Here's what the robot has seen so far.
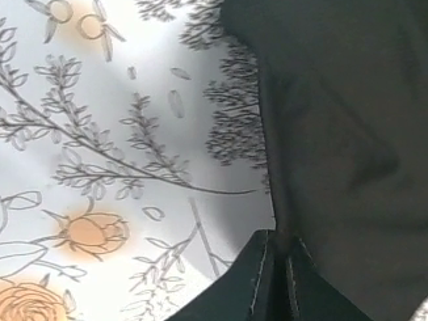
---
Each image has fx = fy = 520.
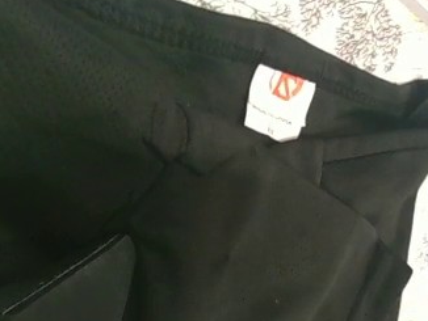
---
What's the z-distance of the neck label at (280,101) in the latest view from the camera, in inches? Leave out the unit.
7.2
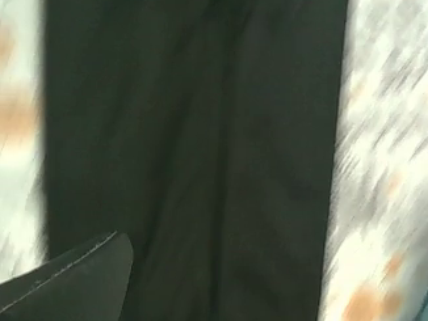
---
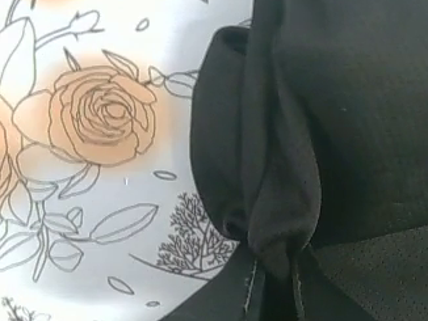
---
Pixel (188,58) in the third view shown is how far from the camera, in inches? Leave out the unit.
13.7
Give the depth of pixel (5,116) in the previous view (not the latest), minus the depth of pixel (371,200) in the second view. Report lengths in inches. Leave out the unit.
3.3
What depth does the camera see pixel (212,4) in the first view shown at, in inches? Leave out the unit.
6.1
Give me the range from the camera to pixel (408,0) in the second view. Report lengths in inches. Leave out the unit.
9.1
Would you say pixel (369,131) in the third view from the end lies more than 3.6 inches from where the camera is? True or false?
true
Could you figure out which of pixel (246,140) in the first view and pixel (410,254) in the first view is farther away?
pixel (410,254) in the first view
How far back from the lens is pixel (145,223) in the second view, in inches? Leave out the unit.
6.1
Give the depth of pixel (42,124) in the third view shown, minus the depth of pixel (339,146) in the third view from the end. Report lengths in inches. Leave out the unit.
4.2
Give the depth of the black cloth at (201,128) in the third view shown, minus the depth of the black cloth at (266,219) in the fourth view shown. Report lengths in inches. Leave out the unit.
8.6
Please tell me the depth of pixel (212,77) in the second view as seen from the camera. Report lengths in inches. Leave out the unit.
6.5
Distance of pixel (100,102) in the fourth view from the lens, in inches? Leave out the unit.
5.3
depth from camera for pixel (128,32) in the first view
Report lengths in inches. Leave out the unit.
6.1
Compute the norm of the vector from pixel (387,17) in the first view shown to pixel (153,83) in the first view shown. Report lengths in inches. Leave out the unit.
3.1
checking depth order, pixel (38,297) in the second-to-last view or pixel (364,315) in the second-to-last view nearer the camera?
pixel (38,297) in the second-to-last view
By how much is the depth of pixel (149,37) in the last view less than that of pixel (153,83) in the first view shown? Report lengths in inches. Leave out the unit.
1.3
